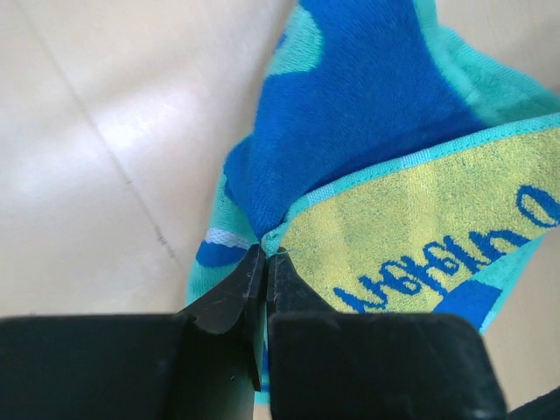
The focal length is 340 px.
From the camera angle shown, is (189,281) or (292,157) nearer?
(292,157)

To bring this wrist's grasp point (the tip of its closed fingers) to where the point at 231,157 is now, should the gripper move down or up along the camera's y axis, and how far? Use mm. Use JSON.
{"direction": "up", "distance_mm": 45}

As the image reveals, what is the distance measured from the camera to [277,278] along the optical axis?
10.2cm

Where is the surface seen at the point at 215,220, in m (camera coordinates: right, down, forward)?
(-0.034, 0.003, 0.173)

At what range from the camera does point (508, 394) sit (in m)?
0.27

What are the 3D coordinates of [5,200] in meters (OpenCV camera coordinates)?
(-0.139, -0.007, 0.170)

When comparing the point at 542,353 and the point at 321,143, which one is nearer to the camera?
the point at 321,143

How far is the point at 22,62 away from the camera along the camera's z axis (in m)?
0.15

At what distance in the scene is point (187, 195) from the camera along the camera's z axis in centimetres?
18.5

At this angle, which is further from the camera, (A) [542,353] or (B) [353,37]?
(A) [542,353]

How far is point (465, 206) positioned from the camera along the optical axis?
0.589ft

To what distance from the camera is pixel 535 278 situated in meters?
0.24

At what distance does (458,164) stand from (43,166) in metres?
0.21

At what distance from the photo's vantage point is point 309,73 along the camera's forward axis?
0.494 feet

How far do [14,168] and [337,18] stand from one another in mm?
168

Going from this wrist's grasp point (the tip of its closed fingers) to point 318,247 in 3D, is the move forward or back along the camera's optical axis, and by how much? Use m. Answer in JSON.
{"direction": "forward", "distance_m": 0.028}

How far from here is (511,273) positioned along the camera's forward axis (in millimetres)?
212

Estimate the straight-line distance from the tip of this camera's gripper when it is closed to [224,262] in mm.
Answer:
35

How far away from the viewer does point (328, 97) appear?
0.16 meters

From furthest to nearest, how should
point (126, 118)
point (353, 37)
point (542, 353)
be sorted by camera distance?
1. point (542, 353)
2. point (126, 118)
3. point (353, 37)

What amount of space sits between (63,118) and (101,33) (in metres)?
0.04

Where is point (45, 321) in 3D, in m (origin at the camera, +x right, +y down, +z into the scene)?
(-0.024, 0.011, 0.034)

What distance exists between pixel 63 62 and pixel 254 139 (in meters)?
0.10

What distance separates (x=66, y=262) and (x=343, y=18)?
18.4 cm

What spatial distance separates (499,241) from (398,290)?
2.39 inches

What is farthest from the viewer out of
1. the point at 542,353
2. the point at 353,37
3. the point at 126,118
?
the point at 542,353

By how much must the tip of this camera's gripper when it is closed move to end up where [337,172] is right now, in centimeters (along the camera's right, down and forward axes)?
(3.3, -3.7, 2.1)
